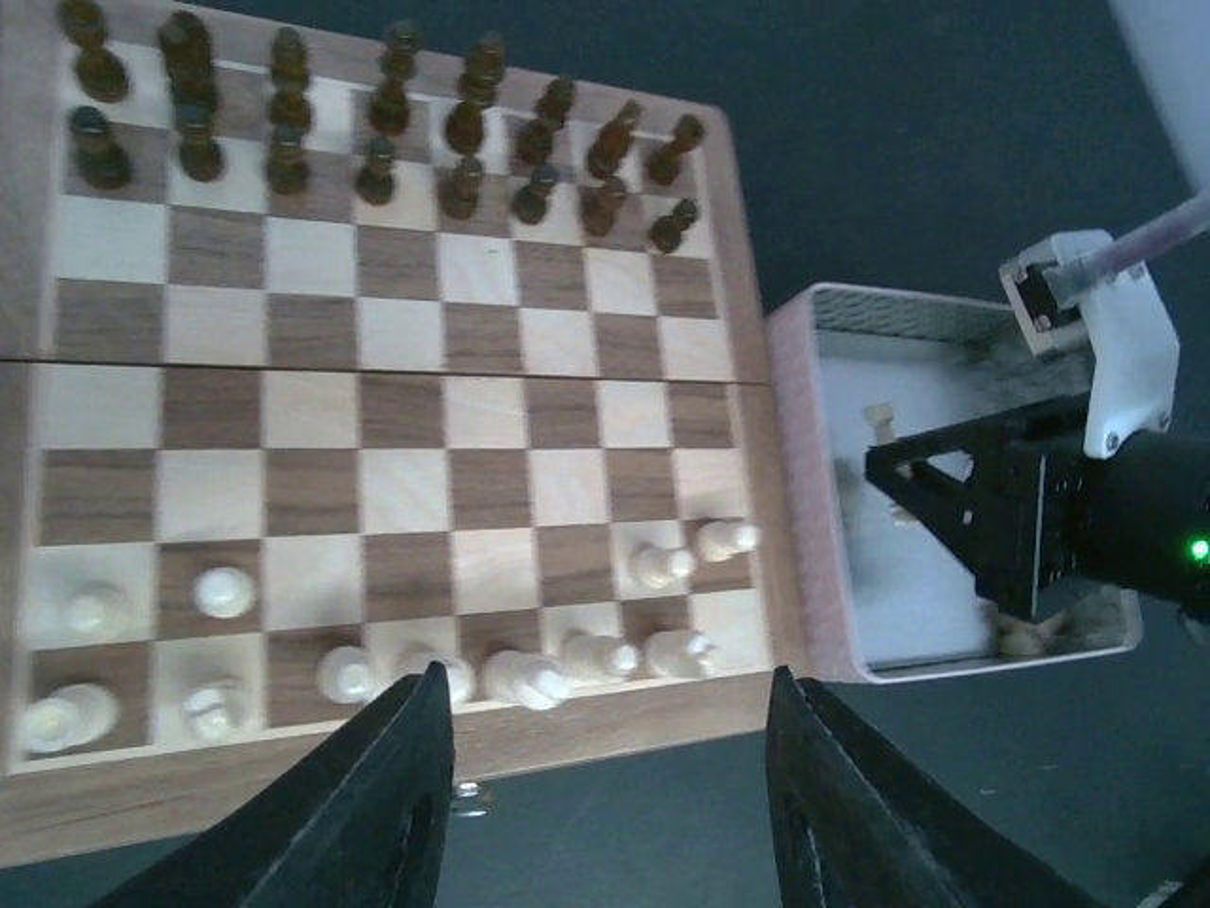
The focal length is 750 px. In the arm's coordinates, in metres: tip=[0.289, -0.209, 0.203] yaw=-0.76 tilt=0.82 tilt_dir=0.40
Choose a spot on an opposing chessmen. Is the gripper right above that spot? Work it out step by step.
Opposing chessmen: pixel (103, 161)
Going straight down, the gripper lands at: (413, 693)
Gap right in the picture: about -0.115 m
Gap up in the picture: about 0.163 m
Picture right, in the arm's axes = (cos(yaw), sin(yaw)) = (cos(-0.76), sin(-0.76)) = (0.725, -0.689)
Picture up, in the arm's axes = (-sin(yaw), cos(yaw)) = (0.689, 0.725)
Move = gap right * picture right + gap up * picture up = -0.115 * (0.725, -0.689) + 0.163 * (0.689, 0.725) = (0.029, 0.197) m
Target = tip + move = (0.289, -0.209) + (0.029, 0.197) = (0.318, -0.012) m
Length of the move = sqrt(0.029^2 + 0.197^2) = 0.199 m
Lined up (within 0.02 m)? 0.199 >= 0.02, so no
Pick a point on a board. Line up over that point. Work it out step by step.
Board: pixel (409, 415)
Going straight down, the gripper lands at: (413, 693)
Gap right in the picture: about -0.010 m
Gap up in the picture: about 0.096 m
Picture right, in the arm's axes = (cos(yaw), sin(yaw)) = (cos(-0.76), sin(-0.76)) = (0.725, -0.689)
Picture up, in the arm's axes = (-sin(yaw), cos(yaw)) = (0.689, 0.725)
Move = gap right * picture right + gap up * picture up = -0.010 * (0.725, -0.689) + 0.096 * (0.689, 0.725) = (0.059, 0.076) m
Target = tip + move = (0.289, -0.209) + (0.059, 0.076) = (0.348, -0.133) m
Length of the move = sqrt(0.059^2 + 0.076^2) = 0.096 m
Lined up before moving (within 0.02 m)? 0.096 >= 0.02, so no
